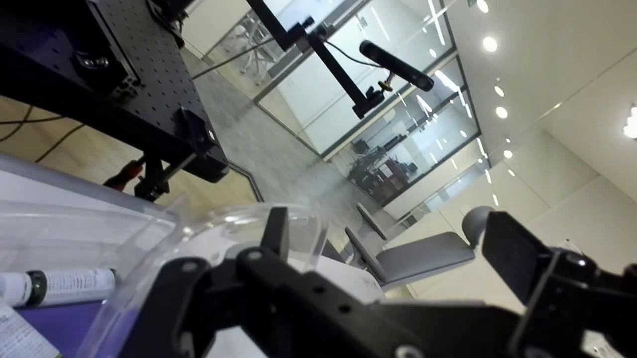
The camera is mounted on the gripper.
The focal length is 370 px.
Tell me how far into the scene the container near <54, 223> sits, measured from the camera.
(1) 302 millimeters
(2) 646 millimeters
(1) 302 millimeters
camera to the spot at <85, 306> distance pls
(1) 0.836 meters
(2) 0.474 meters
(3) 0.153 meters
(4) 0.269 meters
(4) 0.269 meters
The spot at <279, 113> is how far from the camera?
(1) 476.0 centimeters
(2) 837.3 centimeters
(1) 476.0 centimeters
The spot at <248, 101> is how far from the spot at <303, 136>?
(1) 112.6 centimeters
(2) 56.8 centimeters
(1) 112.6 centimeters
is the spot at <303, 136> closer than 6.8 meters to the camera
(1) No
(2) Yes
(2) Yes
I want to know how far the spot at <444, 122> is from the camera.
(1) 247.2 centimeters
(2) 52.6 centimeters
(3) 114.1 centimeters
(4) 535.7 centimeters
(4) 535.7 centimeters
